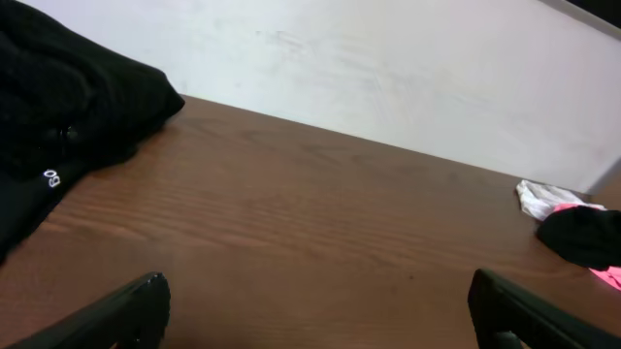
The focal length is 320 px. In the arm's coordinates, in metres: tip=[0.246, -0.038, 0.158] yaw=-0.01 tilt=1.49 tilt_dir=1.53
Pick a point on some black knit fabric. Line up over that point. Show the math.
Black knit fabric: pixel (89, 101)
Spot straight below the gripper: below the image
Error right in the image: about -0.182 m
Error up in the image: about 0.206 m
Image right, in the arm's axes = (cos(yaw), sin(yaw)) = (cos(-0.01), sin(-0.01)) = (1.000, -0.010)
Image up, in the arm's axes = (-sin(yaw), cos(yaw)) = (0.010, 1.000)
Move = error right * image right + error up * image up = -0.182 * (1.000, -0.010) + 0.206 * (0.010, 1.000) = (-0.180, 0.208) m
Target = tip + move = (0.246, -0.038) + (-0.180, 0.208) = (0.066, 0.170) m
Distance to move = sqrt((-0.180)^2 + 0.208^2) = 0.275 m
Lined up before moving (within 0.02 m)? 0.275 >= 0.02, so no
